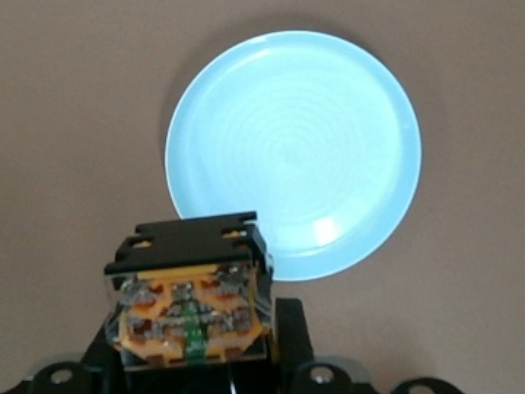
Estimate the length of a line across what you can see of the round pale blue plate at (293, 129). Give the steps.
Actual size ~ 18.5 cm
Opposite edges: (193, 81), (402, 217)
Size in pixels = sqrt((402 - 193)**2 + (217 - 81)**2) = 249 px
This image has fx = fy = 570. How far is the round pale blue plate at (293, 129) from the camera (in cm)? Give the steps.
Distance from the camera = focal length * actual size / size in pixels = 570 * 18.5 / 249 = 42.3 cm
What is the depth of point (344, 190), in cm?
43.2
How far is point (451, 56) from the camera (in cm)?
41.9
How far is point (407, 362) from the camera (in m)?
0.47
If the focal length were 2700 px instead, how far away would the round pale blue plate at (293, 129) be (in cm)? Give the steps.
Distance from the camera = focal length * actual size / size in pixels = 2700 * 18.5 / 249 = 200.6 cm
